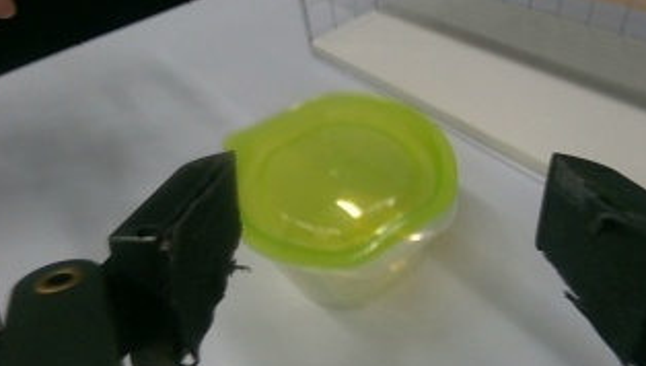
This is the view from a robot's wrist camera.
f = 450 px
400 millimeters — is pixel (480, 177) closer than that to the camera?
Yes

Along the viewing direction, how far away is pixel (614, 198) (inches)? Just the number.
2.9

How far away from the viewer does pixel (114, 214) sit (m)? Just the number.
0.290

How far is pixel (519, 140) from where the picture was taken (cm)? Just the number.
26.0

